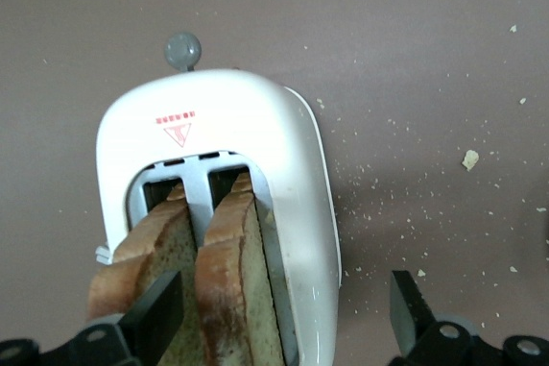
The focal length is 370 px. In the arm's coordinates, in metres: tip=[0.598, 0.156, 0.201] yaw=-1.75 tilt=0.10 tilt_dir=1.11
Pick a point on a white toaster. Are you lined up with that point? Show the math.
White toaster: pixel (289, 146)
Going straight down, the gripper lands at: (301, 239)
Gap right in the image ≈ -0.007 m
Gap up in the image ≈ 0.055 m
Image right, in the arm's axes = (cos(yaw), sin(yaw)) = (cos(-1.75), sin(-1.75)) = (-0.178, -0.984)
Image up, in the arm's axes = (-sin(yaw), cos(yaw)) = (0.984, -0.178)
Move = gap right × image right + gap up × image up = -0.007 × (-0.178, -0.984) + 0.055 × (0.984, -0.178) = (0.055, -0.003) m
Goal = tip + move = (0.598, 0.156) + (0.055, -0.003) = (0.653, 0.153) m
Distance to move = √(0.055² + (-0.003)²) = 0.055 m
Lined up (within 0.02 m)? 0.055 ≥ 0.02, so no
